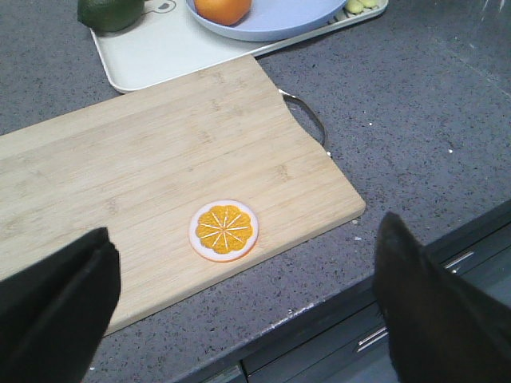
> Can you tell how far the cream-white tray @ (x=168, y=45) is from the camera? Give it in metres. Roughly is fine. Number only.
0.51
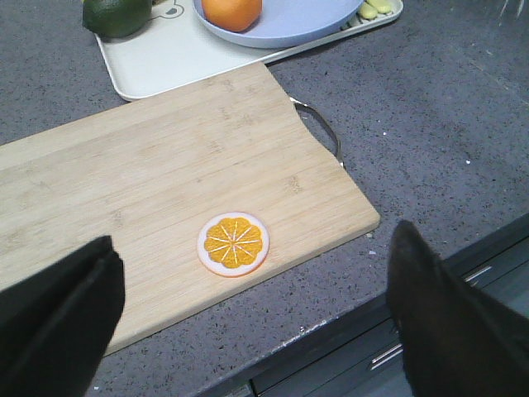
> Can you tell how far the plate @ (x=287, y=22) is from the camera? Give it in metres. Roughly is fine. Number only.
0.54
